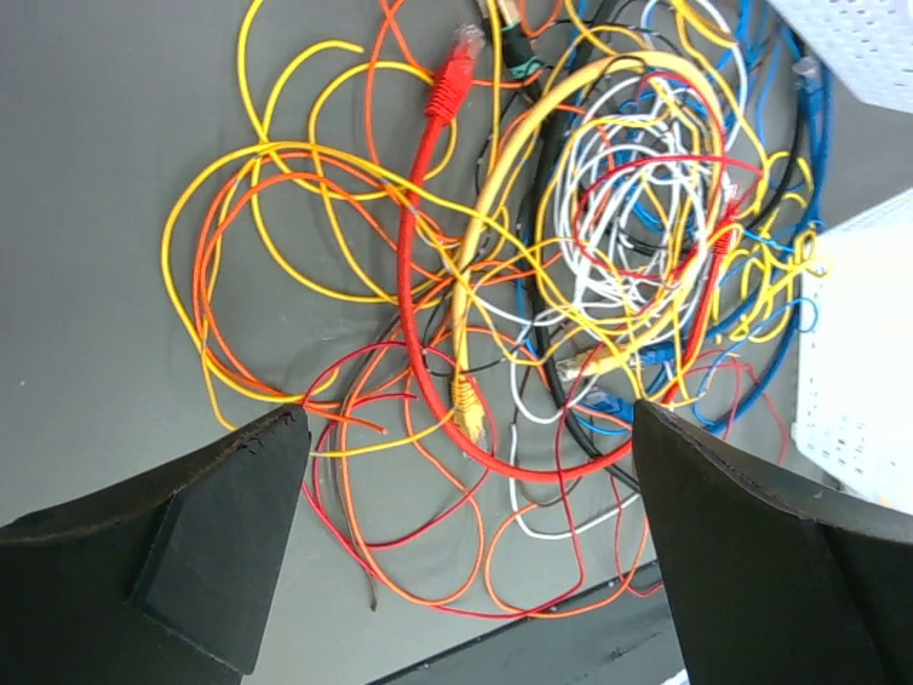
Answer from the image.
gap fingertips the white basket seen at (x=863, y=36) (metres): 0.322
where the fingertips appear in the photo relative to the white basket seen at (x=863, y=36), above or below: below
